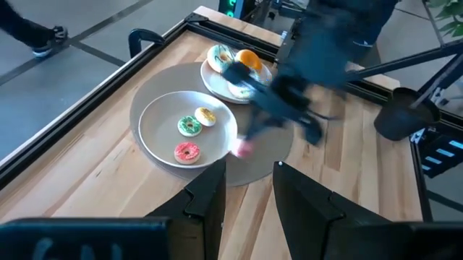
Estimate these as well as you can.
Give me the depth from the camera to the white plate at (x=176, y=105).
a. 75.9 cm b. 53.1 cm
b. 53.1 cm
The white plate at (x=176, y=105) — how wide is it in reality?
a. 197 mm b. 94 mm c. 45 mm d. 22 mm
a. 197 mm
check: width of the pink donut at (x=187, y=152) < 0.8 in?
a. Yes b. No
b. No
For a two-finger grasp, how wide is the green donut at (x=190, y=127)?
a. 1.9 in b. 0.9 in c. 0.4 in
a. 1.9 in
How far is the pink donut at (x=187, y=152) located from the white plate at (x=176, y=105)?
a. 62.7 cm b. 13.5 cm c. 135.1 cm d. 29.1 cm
b. 13.5 cm
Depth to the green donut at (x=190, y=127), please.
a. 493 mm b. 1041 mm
a. 493 mm
